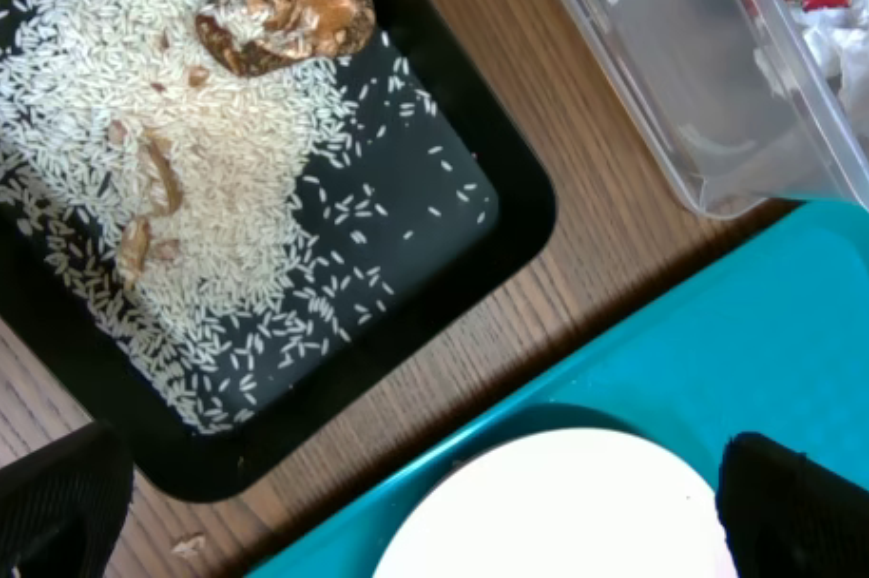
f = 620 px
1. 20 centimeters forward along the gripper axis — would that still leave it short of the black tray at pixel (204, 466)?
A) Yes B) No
B)
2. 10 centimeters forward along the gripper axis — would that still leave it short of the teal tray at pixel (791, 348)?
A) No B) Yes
B)
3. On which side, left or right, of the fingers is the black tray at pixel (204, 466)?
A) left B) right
A)
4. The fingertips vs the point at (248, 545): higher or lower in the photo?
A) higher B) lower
A)
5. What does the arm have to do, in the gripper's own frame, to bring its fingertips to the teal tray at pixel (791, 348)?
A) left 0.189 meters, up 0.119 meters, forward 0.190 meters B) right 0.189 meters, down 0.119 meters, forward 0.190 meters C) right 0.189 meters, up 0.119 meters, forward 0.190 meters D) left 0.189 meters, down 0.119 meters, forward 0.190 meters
B)
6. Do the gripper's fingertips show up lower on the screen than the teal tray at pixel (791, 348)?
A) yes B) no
A)
